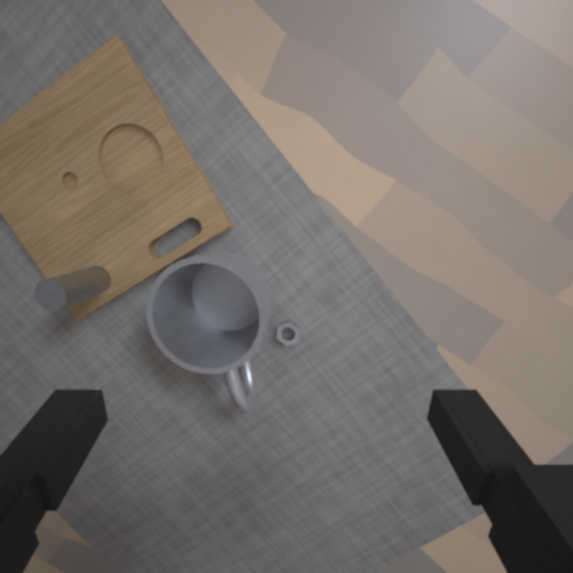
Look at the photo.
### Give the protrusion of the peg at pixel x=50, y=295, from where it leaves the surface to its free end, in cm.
5.0

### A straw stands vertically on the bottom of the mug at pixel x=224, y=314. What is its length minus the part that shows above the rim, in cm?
5.5

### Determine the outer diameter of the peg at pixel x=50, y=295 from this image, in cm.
2.0

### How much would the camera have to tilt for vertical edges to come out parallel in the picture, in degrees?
77

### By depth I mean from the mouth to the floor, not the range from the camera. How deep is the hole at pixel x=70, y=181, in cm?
0.4

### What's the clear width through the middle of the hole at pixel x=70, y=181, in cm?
1.2

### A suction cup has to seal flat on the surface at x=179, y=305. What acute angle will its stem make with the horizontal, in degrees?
7

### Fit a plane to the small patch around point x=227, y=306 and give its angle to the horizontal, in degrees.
0

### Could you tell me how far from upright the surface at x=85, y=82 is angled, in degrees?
90

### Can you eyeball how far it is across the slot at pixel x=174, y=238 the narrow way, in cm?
1.3

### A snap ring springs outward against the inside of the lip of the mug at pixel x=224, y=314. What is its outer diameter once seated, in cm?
6.4

